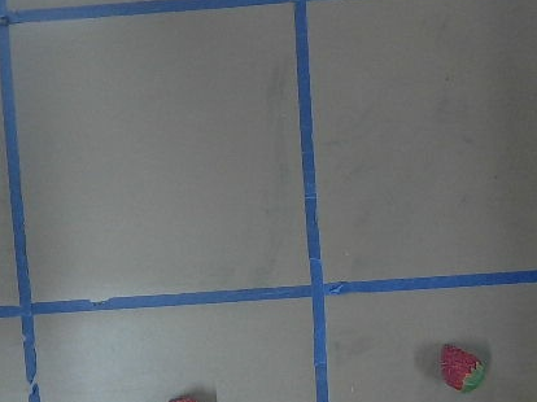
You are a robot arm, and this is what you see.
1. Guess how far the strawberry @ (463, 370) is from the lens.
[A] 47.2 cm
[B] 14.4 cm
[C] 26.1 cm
[A] 47.2 cm
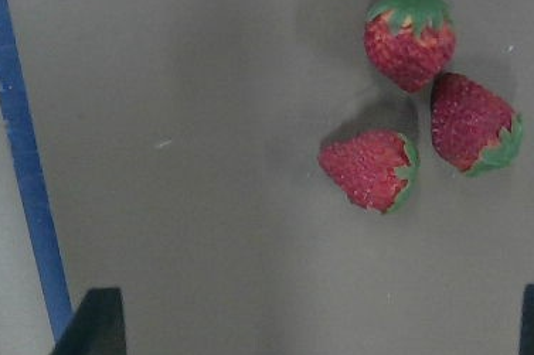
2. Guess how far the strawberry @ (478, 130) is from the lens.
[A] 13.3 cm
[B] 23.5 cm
[B] 23.5 cm
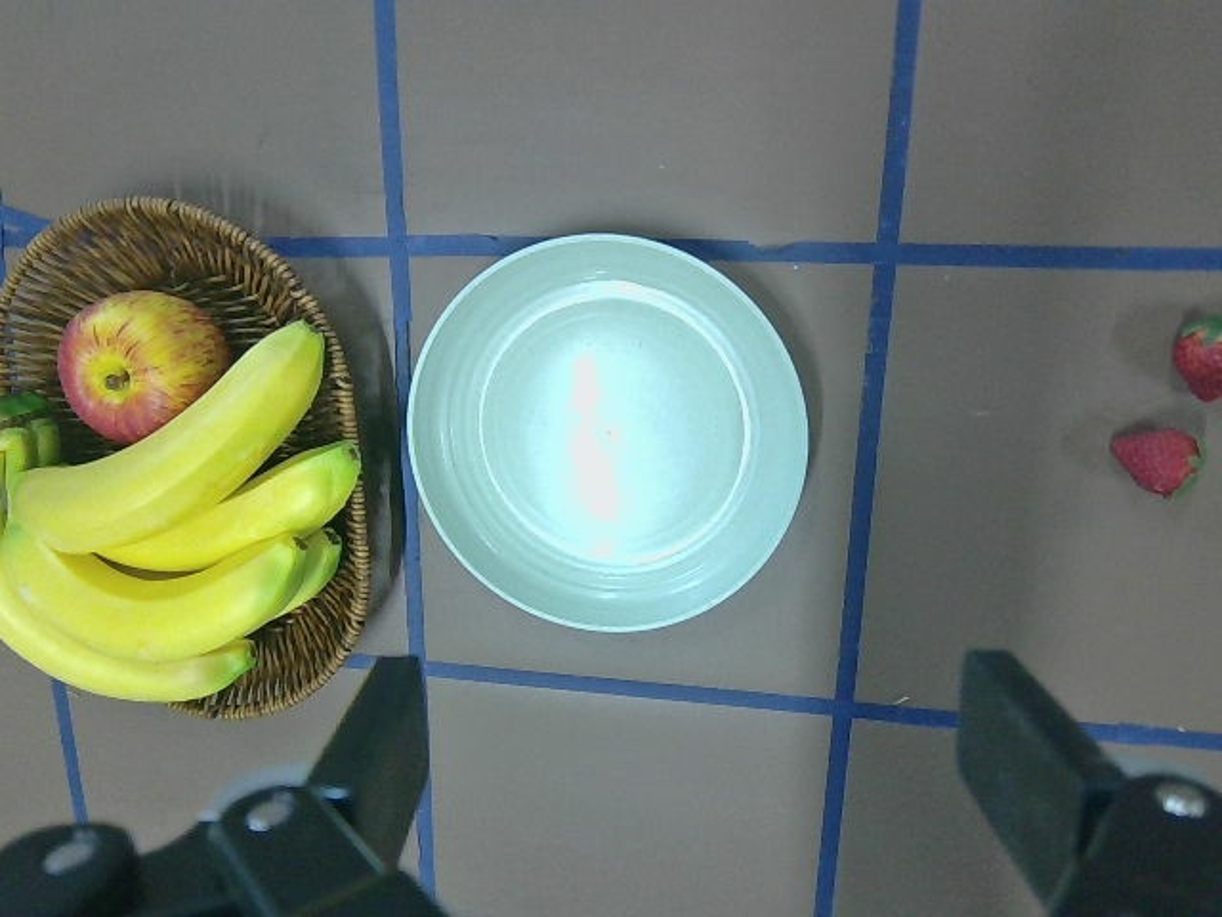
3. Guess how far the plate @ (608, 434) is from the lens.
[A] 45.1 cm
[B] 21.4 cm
[A] 45.1 cm
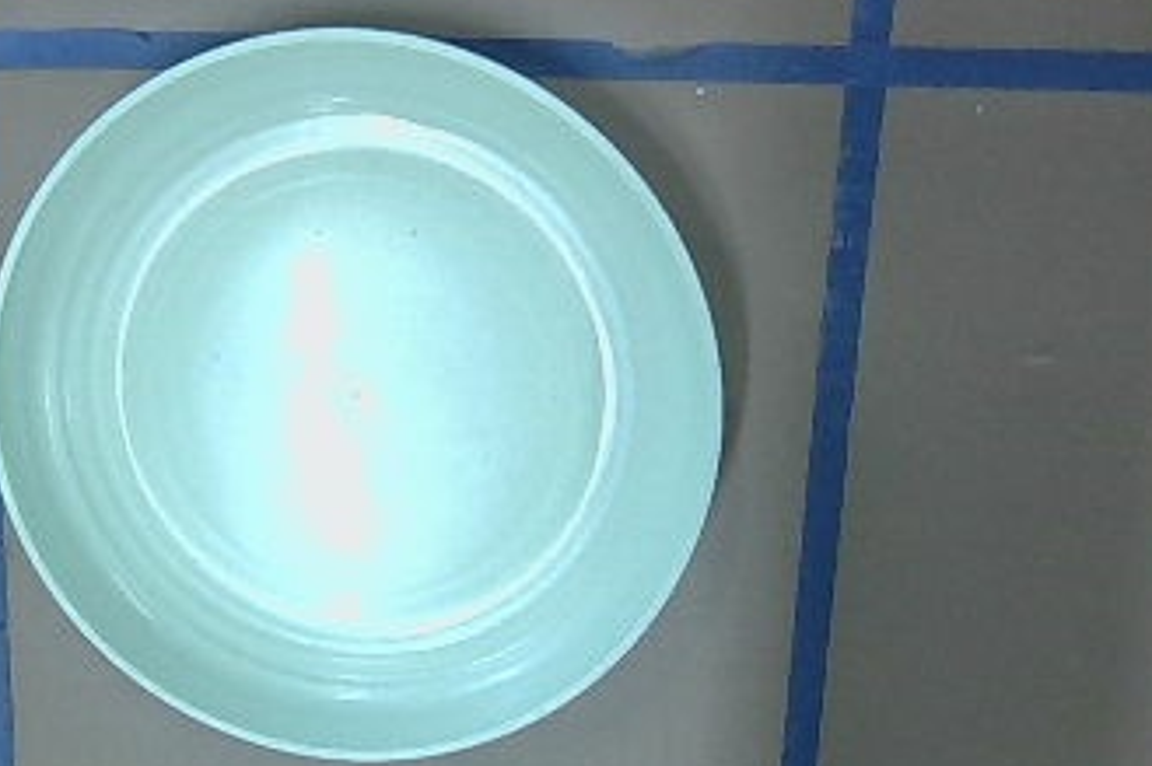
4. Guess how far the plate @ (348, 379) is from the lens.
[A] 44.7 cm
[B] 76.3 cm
[A] 44.7 cm
